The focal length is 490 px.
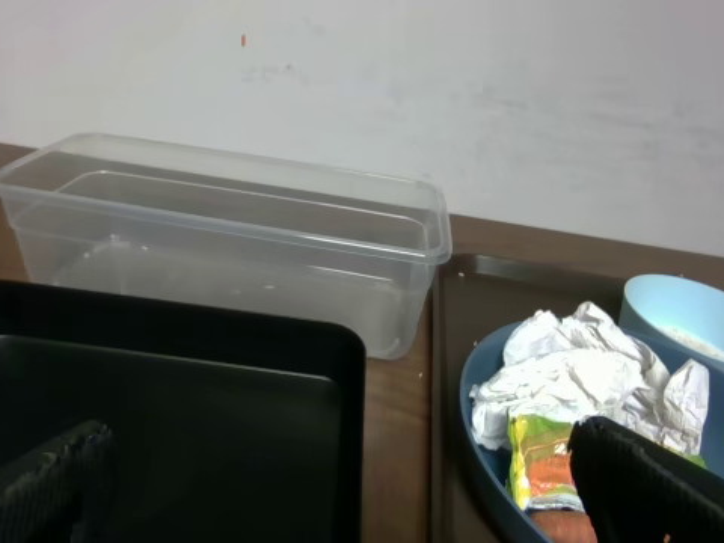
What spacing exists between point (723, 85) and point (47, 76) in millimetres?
772

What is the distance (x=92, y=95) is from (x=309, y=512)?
1.878 ft

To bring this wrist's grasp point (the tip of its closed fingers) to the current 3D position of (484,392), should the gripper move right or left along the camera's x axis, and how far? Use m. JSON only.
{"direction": "right", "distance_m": 0.076}

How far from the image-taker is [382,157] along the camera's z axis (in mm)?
598

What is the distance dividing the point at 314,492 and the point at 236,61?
480 millimetres

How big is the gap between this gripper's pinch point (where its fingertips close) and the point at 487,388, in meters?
0.212

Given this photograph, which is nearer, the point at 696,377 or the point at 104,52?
the point at 696,377

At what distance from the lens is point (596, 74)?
53.1 centimetres

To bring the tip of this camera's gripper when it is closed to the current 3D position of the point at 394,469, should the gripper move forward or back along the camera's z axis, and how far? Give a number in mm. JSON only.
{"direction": "forward", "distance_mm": 192}

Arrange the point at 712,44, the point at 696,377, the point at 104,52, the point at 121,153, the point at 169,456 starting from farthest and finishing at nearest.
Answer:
the point at 104,52, the point at 712,44, the point at 121,153, the point at 696,377, the point at 169,456

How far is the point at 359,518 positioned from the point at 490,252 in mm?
372

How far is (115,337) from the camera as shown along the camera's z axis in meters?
0.334

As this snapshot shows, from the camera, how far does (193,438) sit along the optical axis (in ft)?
0.930

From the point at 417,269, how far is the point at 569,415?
123mm

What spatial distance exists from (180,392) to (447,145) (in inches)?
16.42

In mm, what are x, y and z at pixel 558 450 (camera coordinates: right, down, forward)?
(107, 97, 269)

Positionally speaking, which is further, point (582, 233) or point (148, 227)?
point (582, 233)

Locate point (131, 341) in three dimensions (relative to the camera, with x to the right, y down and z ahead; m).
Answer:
(-0.162, 0.049, 0.336)

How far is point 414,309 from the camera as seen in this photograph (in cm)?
34.5

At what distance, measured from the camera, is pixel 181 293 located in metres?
0.348

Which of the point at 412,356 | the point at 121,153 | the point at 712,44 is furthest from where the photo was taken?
the point at 712,44

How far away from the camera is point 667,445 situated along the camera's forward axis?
0.293 meters

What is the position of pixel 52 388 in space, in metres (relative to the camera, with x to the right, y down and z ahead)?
(-0.195, 0.074, 0.298)

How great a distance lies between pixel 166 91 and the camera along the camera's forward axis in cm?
58.1

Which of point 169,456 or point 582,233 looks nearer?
point 169,456

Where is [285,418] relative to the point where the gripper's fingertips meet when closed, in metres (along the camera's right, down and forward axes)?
(-0.043, 0.058, 0.211)

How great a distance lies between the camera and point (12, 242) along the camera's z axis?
433 mm
